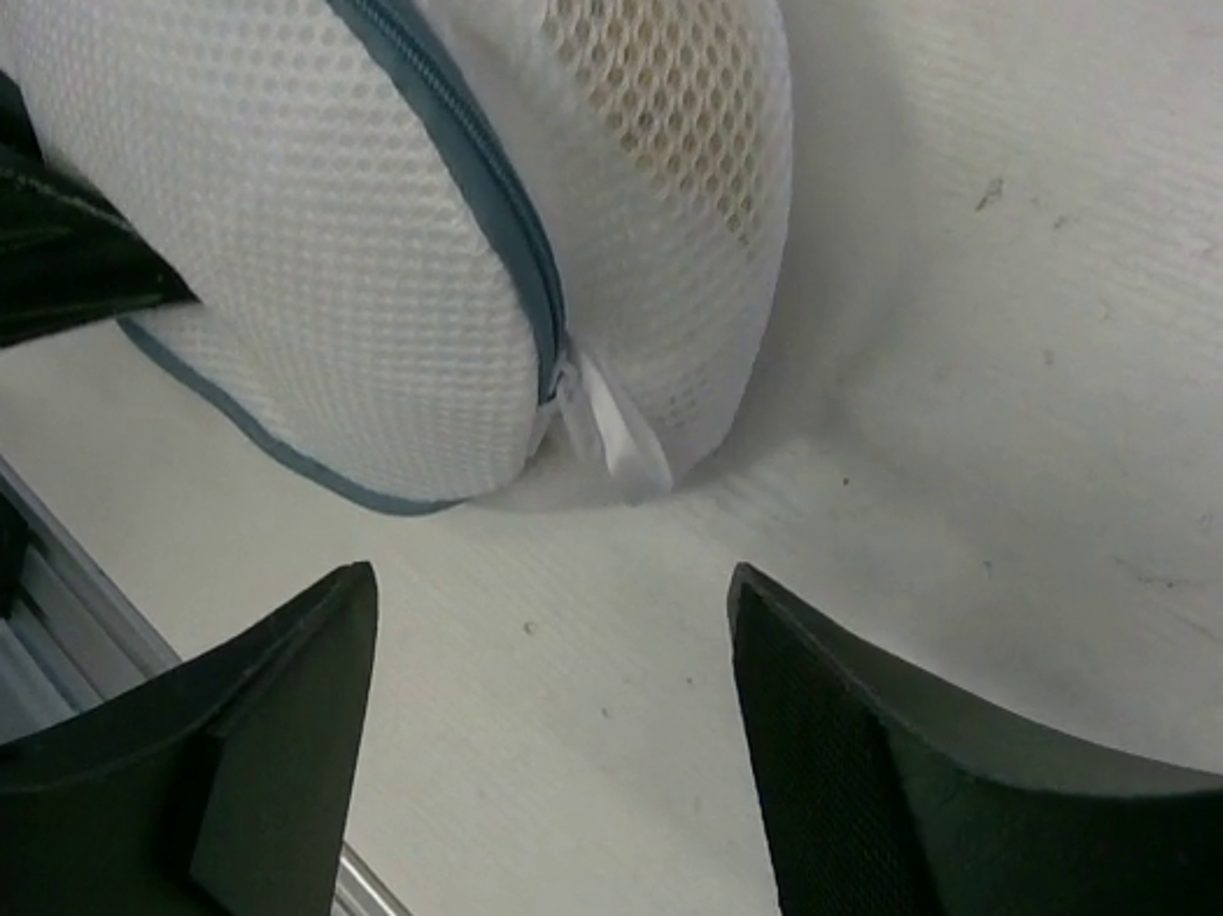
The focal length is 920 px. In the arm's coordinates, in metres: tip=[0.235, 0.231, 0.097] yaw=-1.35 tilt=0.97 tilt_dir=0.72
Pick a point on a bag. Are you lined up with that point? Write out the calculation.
Bag: at (446, 129)
Going straight down, the gripper lands at: (756, 499)
Offset right in the image: about -0.016 m
Offset up in the image: about 0.069 m
Image right, in the arm's axes = (cos(yaw), sin(yaw)) = (cos(-1.35), sin(-1.35)) = (0.219, -0.976)
Image up, in the arm's axes = (-sin(yaw), cos(yaw)) = (0.976, 0.219)
Move = offset right * image right + offset up * image up = -0.016 * (0.219, -0.976) + 0.069 * (0.976, 0.219) = (0.064, 0.031) m
Goal = tip + move = (0.235, 0.231) + (0.064, 0.031) = (0.299, 0.262) m
Length of the move = sqrt(0.064^2 + 0.031^2) = 0.071 m
Lined up (within 0.02 m)? 0.071 >= 0.02, so no
